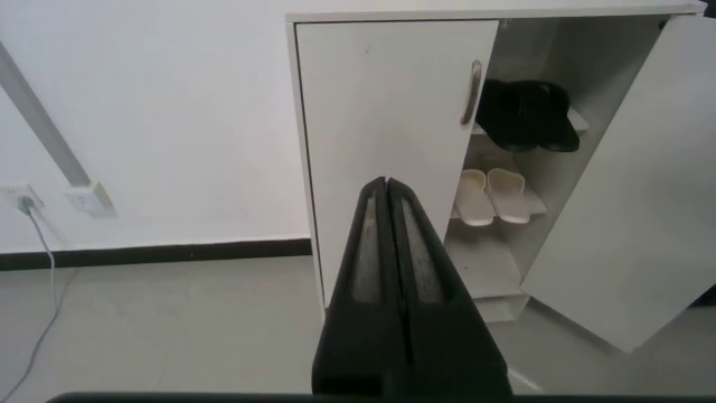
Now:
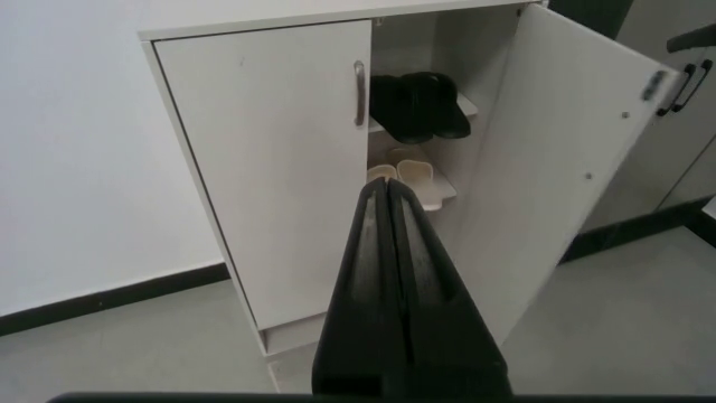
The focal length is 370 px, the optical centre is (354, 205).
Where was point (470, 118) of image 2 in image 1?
[580, 133]
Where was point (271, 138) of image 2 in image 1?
[378, 126]
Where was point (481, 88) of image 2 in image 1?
[597, 104]
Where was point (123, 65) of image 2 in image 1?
[250, 44]
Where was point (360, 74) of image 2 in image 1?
[477, 74]
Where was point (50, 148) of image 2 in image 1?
[178, 111]
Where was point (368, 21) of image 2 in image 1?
[495, 22]
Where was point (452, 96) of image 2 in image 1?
[563, 109]
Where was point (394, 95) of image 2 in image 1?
[498, 101]
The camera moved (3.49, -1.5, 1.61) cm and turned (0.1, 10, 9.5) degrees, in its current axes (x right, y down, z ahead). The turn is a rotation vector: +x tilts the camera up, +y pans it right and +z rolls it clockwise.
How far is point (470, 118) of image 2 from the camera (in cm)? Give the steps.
In image 1: (580, 133)
Lens distortion: small
With the camera's turn undone = (580, 133) rotated by (-0.1, -10, -9.5) degrees = (486, 111)
Disparity in x = 486 − 470 = 16 px
Pixels from centre = 486 − 354 = 132 px
Depth = (focal length × move right − pixels from centre × move ahead) ÷ disparity = (370 × 3.49 − 132 × 1.61) ÷ 16 = (1291.3 − 212.52) ÷ 16 = 1078.78 ÷ 16 = 67.4 cm
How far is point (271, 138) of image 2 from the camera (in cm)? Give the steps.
In image 1: (378, 126)
Lens distortion: small
With the camera's turn undone = (378, 126) rotated by (-0.1, -10, -9.5) degrees = (300, 129)
Disparity in x = 300 − 271 = 29 px
Pixels from centre = 300 − 354 = -54 px
Depth = (focal length × move right − pixels from centre × move ahead) ÷ disparity = (370 × 3.49 − (-54) × 1.61) ÷ 29 = (1291.3 − (-86.94)) ÷ 29 = 1378.24 ÷ 29 = 47.5 cm
